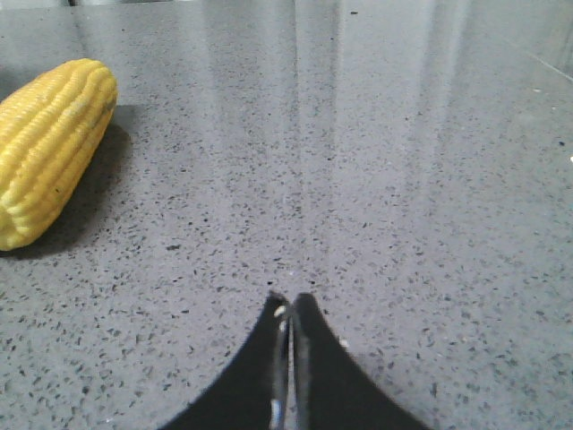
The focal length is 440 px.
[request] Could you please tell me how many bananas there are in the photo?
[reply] There are none.
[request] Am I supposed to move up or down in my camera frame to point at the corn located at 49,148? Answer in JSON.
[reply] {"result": "up"}
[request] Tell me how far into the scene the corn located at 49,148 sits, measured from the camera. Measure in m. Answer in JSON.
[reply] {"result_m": 0.201}
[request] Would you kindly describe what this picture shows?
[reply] A yellow, bumpy object that looks like an ear of corn lies at the left of a shiny, speckled grey surface, with a dark gripper tip at the bottom of the view.
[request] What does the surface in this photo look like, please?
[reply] Smooth, grey and speckled
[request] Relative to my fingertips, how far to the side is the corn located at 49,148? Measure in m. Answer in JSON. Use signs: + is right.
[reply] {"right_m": -0.108}
